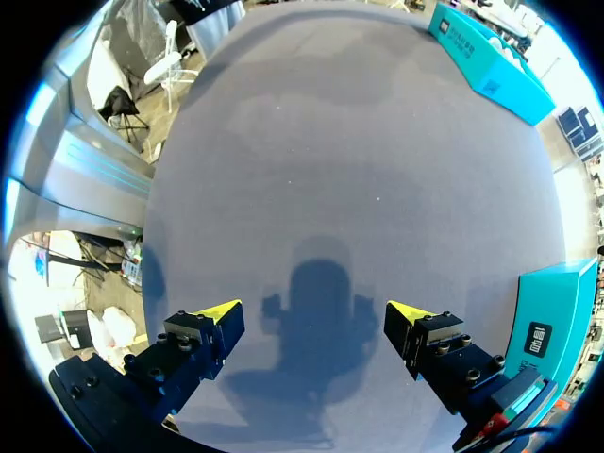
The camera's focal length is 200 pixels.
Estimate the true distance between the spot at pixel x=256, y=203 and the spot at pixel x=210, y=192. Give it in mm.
73mm or so.

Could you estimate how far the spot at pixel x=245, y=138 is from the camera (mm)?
Roughly 251mm.

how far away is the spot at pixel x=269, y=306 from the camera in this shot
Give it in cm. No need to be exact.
Maybe 22cm.

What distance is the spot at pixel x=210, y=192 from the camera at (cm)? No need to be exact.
Roughly 24cm from the viewpoint.

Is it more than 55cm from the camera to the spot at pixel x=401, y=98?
no

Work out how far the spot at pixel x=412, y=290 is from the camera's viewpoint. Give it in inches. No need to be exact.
8in or so.

